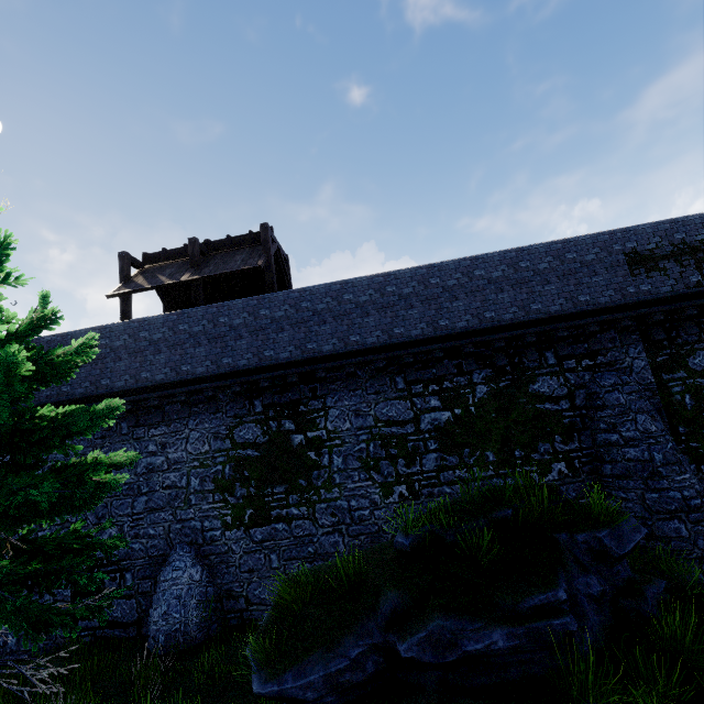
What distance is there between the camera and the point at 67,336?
42.7ft

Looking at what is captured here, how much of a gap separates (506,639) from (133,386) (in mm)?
12602

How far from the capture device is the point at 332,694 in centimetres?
554

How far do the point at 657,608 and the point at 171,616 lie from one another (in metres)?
11.9

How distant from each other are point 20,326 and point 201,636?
1003cm

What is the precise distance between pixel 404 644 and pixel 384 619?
60cm

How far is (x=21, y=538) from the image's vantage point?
5520 mm

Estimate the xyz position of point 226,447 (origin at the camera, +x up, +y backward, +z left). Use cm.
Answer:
(-329, -1219, 436)

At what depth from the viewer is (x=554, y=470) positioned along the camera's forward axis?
1101 cm

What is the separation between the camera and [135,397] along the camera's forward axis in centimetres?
1239

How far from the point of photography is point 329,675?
18.2ft

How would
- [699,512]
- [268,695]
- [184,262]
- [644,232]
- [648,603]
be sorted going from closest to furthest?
[268,695] → [648,603] → [699,512] → [644,232] → [184,262]

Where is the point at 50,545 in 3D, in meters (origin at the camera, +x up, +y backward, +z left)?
(-3.17, -5.77, 4.95)

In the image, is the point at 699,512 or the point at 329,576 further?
the point at 699,512

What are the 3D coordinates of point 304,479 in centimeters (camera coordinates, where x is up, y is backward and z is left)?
(-424, -1173, 160)

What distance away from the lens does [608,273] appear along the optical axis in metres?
11.4

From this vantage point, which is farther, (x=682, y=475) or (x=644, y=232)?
(x=644, y=232)

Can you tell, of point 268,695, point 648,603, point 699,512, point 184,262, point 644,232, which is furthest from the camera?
point 184,262

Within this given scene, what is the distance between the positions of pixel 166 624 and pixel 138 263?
522 inches

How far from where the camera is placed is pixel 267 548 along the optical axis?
11461 millimetres

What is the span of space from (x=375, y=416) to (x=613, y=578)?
274 inches

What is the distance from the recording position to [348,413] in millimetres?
11977

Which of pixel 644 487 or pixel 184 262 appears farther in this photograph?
pixel 184 262
